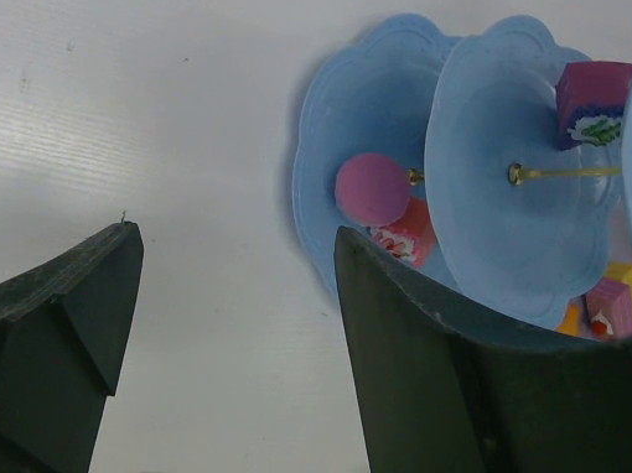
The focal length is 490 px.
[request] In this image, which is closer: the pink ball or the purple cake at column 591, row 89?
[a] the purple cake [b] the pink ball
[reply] a
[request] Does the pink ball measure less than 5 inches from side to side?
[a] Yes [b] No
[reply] a
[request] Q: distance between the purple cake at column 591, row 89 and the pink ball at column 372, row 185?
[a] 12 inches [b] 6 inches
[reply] b
